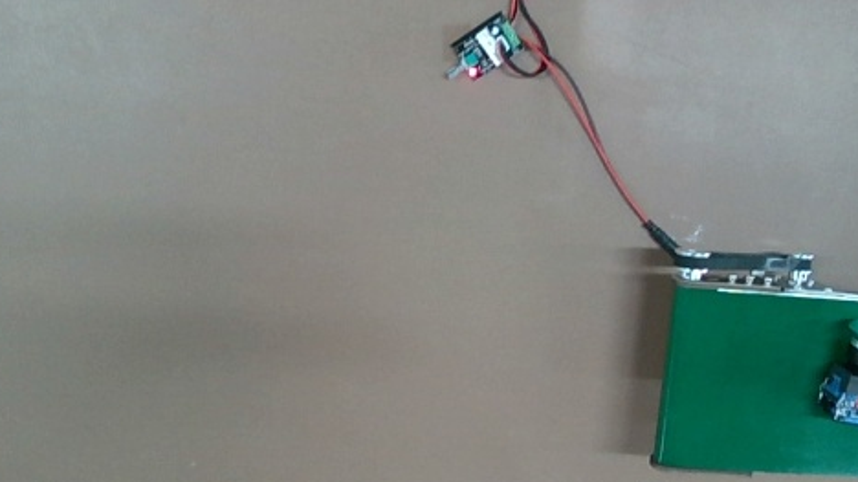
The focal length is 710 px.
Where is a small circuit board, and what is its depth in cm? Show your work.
Location: (481, 52)
Edges: (447, 73), (514, 28)
Apparent size = √((514 − 447)² + (73 − 28)²) = 81 px
Real size ≈ 6.6 cm
Distance from the camera = focal length × real size ÷ apparent size = 710 × 6.6 ÷ 81 = 57.9 cm
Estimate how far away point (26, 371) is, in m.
0.618
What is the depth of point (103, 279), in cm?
60.8
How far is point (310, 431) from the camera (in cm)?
63.5
